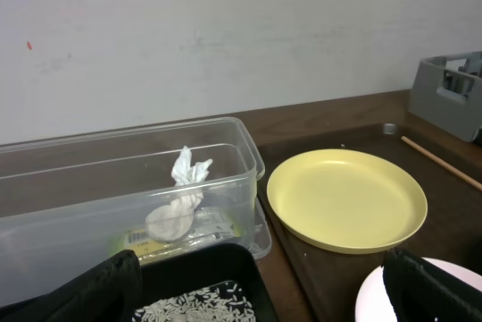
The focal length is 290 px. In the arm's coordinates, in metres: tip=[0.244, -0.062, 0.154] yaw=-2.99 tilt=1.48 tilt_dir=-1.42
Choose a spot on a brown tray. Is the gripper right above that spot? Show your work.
Brown tray: pixel (455, 237)
Where the gripper would land: below the picture
Error right in the picture ≈ 0.208 m
Error up in the picture ≈ 0.155 m
Picture right, in the arm's axes = (cos(yaw), sin(yaw)) = (cos(-2.99), sin(-2.99)) = (-0.989, -0.151)
Picture up, in the arm's axes = (-sin(yaw), cos(yaw)) = (0.151, -0.989)
Move = error right · picture right + error up · picture up = 0.208 · (-0.989, -0.151) + 0.155 · (0.151, -0.989) = (-0.182, -0.185) m
New position = tip + move = (0.244, -0.062) + (-0.182, -0.185) = (0.062, -0.247) m
Length of the move = √((-0.182)² + (-0.185)²) = 0.260 m
Lined up (within 0.02 m)? 0.260 ≥ 0.02, so no
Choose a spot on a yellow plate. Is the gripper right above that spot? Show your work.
Yellow plate: pixel (348, 201)
Where the gripper would land: below the picture
Error right in the picture ≈ 0.108 m
Error up in the picture ≈ 0.215 m
Picture right, in the arm's axes = (cos(yaw), sin(yaw)) = (cos(-2.99), sin(-2.99)) = (-0.989, -0.151)
Picture up, in the arm's axes = (-sin(yaw), cos(yaw)) = (0.151, -0.989)
Move = error right · picture right + error up · picture up = 0.108 · (-0.989, -0.151) + 0.215 · (0.151, -0.989) = (-0.074, -0.229) m
New position = tip + move = (0.244, -0.062) + (-0.074, -0.229) = (0.170, -0.291) m
Length of the move = √((-0.074)² + (-0.229)²) = 0.241 m
Lined up (within 0.02 m)? 0.241 ≥ 0.02, so no
